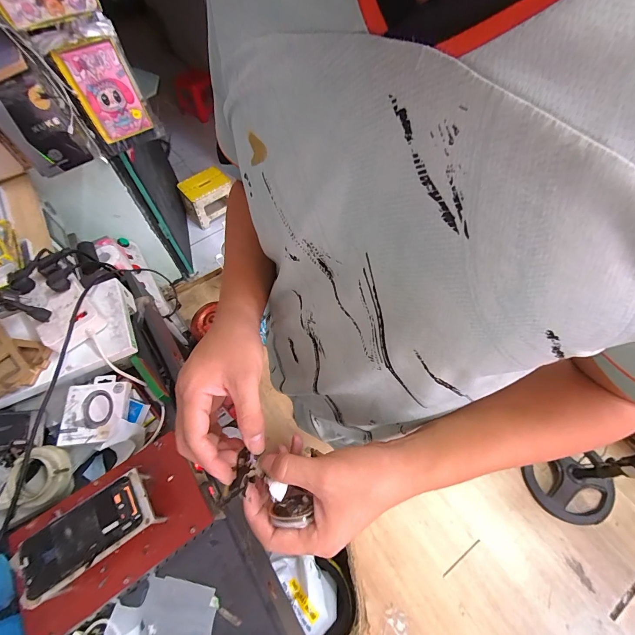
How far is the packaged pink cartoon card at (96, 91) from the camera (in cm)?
88.9
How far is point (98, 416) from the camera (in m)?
0.57
